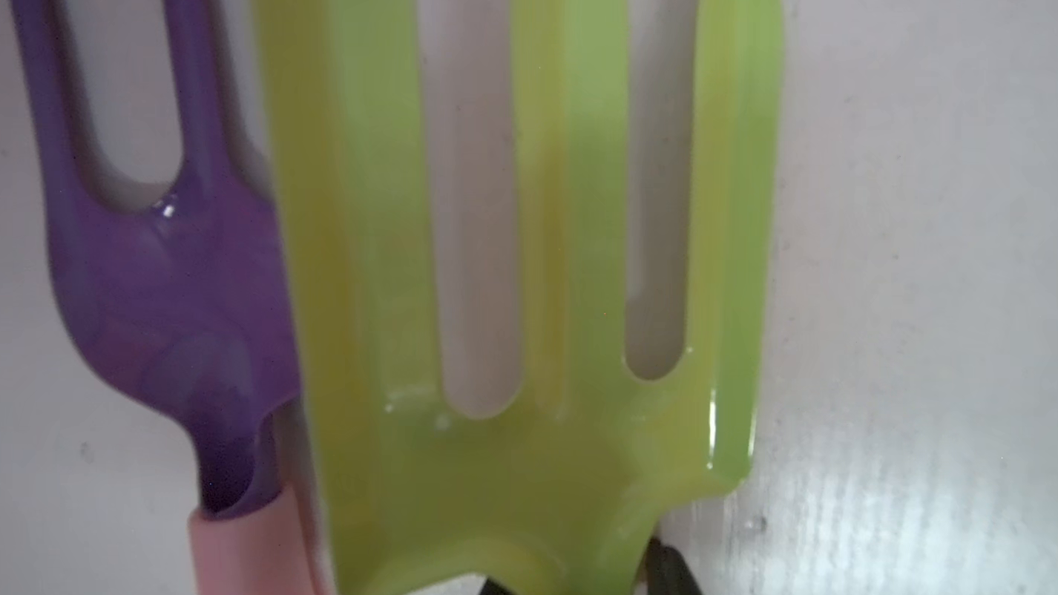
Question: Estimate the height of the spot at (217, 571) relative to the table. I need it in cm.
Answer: It's 1.6 cm up.

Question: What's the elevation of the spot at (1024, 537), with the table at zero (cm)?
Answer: Its height is 0.0 cm.

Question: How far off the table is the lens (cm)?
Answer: It's 8.7 cm up.

